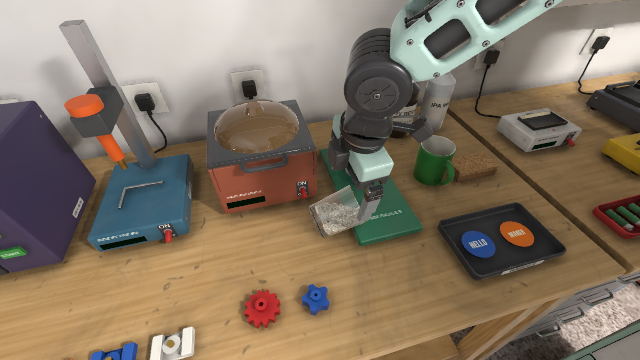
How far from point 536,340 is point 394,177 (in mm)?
1134

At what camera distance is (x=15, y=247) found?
1.592 ft

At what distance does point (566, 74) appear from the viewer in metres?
1.07

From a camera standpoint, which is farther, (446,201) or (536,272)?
(446,201)

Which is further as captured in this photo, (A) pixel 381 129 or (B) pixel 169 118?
(B) pixel 169 118

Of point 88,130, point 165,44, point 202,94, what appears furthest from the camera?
point 202,94

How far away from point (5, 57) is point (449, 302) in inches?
39.74

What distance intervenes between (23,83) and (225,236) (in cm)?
58.0

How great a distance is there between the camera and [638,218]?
592mm

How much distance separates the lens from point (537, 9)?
0.726ft

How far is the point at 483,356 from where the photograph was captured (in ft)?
3.46

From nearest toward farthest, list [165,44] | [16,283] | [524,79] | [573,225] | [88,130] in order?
[88,130] → [16,283] → [573,225] → [165,44] → [524,79]

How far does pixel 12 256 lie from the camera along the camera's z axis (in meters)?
0.49

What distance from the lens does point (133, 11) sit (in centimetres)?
60.9

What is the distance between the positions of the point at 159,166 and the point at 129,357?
1.300 feet

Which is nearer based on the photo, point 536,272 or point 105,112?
point 105,112

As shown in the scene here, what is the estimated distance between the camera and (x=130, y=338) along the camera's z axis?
0.45 meters

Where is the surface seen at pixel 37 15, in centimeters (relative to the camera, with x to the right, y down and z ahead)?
(-56.7, -33.0, 57.3)

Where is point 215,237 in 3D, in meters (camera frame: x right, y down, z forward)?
(-0.216, 0.119, 0.591)

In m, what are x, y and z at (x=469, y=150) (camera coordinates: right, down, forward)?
(0.413, -0.082, 0.789)

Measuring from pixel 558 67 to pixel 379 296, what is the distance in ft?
3.67

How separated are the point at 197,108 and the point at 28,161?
371 millimetres

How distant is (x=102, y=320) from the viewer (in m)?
0.47
